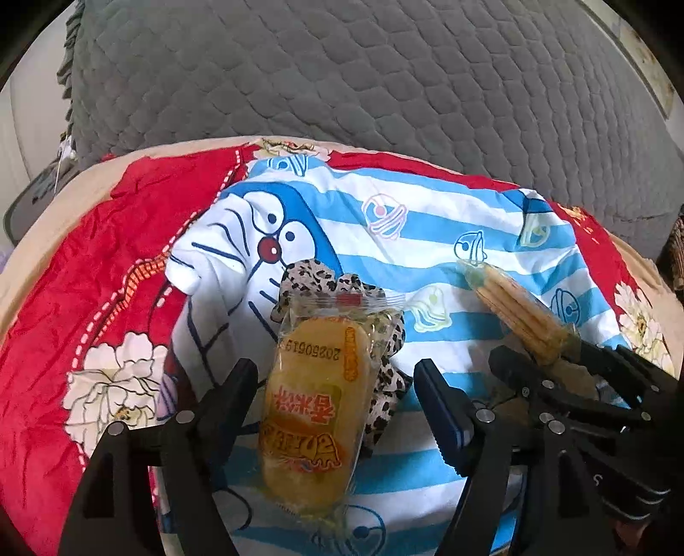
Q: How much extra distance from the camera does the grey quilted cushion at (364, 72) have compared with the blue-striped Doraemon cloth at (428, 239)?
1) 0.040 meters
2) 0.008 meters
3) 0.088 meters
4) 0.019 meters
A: 3
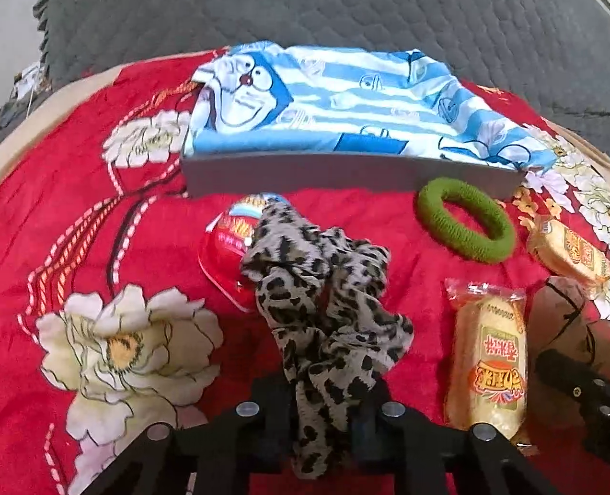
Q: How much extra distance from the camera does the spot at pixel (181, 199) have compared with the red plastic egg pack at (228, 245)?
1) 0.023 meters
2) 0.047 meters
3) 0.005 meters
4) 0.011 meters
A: 2
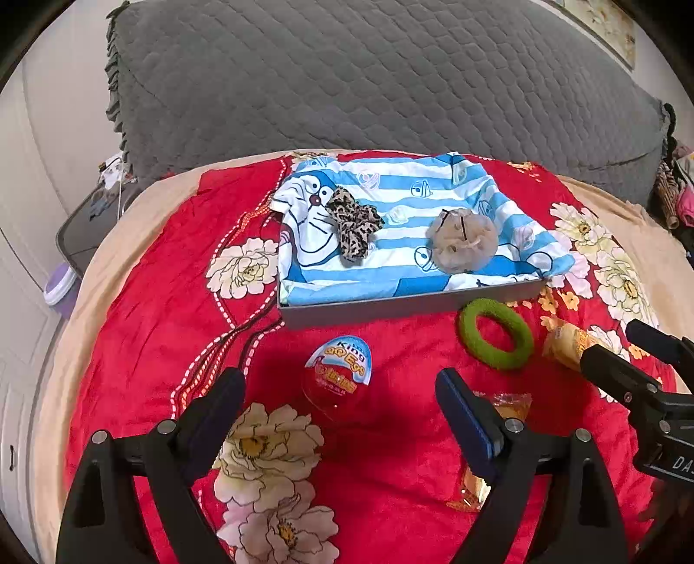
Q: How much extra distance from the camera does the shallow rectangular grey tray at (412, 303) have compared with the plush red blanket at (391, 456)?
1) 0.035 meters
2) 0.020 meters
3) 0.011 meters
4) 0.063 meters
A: 4
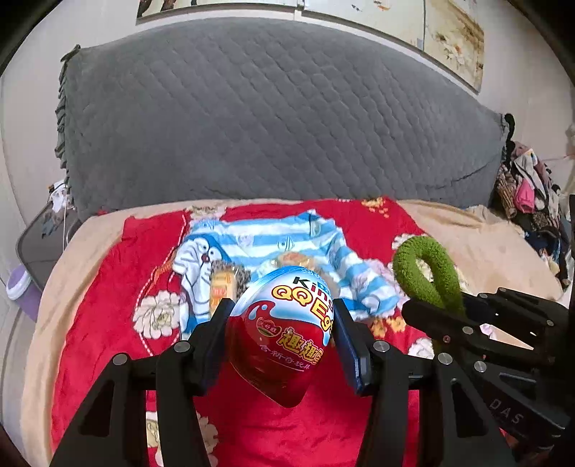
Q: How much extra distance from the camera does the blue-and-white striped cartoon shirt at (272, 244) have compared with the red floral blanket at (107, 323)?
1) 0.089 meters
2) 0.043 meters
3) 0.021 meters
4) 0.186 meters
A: 4
